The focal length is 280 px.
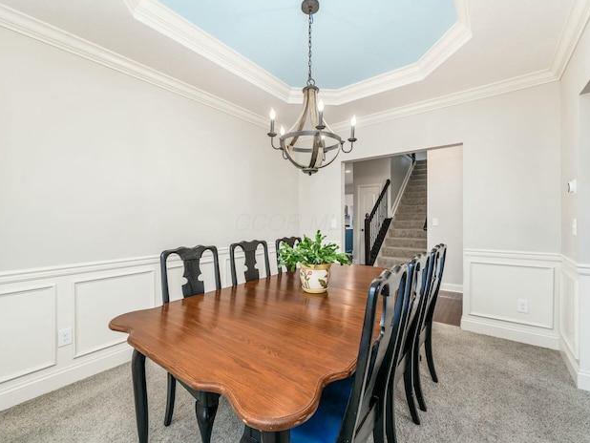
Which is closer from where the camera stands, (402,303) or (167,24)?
(402,303)

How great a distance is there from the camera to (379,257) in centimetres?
579

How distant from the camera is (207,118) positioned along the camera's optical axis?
3.07 metres

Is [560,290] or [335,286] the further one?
[560,290]

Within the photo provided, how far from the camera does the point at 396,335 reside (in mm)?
1097

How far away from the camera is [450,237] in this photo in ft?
15.2

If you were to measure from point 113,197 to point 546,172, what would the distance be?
3.85 meters

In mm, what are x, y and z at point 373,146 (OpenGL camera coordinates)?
(1017, 967, -3629)

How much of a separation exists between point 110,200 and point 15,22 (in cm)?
127

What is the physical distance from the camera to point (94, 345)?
223 cm

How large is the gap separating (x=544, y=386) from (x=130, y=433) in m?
2.72

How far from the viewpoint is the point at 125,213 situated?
94.7 inches

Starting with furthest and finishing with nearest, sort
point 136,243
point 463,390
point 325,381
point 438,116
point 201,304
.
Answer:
point 438,116 > point 136,243 > point 463,390 > point 201,304 > point 325,381

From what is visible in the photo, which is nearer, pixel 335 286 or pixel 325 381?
pixel 325 381

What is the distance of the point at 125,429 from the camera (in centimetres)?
161

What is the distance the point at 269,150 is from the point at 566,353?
3624mm

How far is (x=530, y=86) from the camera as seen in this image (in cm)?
266

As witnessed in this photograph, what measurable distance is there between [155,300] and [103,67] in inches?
79.3

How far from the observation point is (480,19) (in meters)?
1.91

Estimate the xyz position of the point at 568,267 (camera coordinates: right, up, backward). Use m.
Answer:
(2.24, -0.38, -2.30)

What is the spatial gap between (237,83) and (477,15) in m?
2.00

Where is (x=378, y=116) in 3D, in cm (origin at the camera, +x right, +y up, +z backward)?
(105, 133, -354)

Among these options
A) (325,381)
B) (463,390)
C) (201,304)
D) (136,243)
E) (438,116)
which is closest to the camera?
(325,381)
